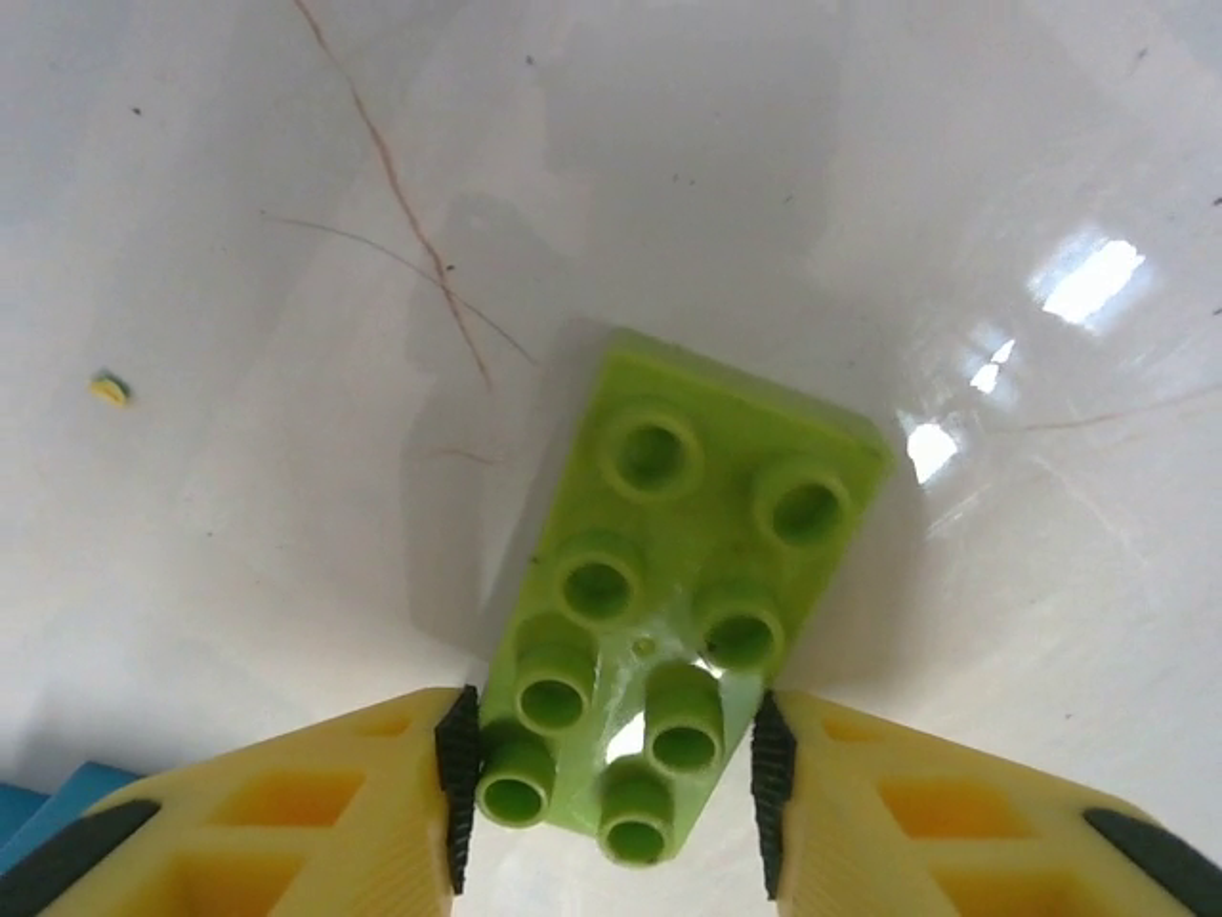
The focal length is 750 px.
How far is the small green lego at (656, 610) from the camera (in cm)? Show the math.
Actual span ~ 2.9 cm
Edges: (532, 565), (783, 657)
Span in the image = sqrt((783 - 532)**2 + (657 - 565)**2) = 267 px
Distance from the camera = focal length * actual span / span in the image = 750 * 2.9 / 267 = 8.1 cm
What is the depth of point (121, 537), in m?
0.10
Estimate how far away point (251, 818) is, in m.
0.07
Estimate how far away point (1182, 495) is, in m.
0.08
